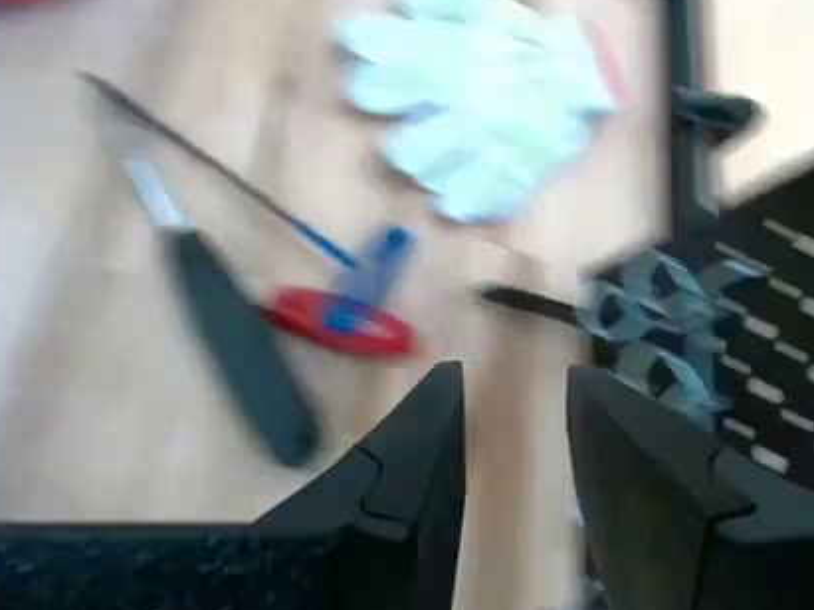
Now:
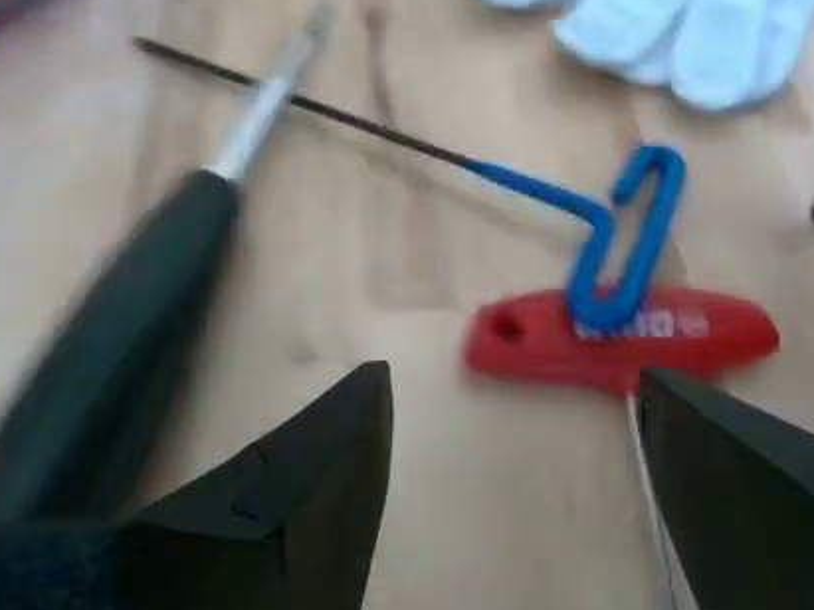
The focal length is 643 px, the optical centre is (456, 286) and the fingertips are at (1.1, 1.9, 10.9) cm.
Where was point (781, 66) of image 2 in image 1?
[509, 205]
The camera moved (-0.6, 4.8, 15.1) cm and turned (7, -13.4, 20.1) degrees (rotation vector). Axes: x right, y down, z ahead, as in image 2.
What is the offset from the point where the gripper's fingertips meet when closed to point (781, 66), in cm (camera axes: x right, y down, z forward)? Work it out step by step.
In image 1: (509, 205)
Lens distortion: small
With the camera's turn undone = (509, 205) rotated by (-7, 13.4, -20.1) degrees = (643, 240)
Shift in y = 240 − 66 = 174 px
Pixels from centre = 240 − 286 = -46 px
Depth = (focal length × move down − pixels from centre × move ahead) / shift = (643 × 4.8 − (-46) × 15.1) / 174 = (3086.4 − (-694.6)) / 174 = 3781 / 174 = 21.7 cm
Right of the camera ≈ 11.1 cm
Down from the camera ≈ -7.5 cm
From the fingertips = (right, down, depth) − fingertips = (11.1, -7.5, 21.7) − (1.1, 1.9, 10.9) = (10.0, -9.4, 10.8) cm
If I closed now, would that point be between the fingertips? no
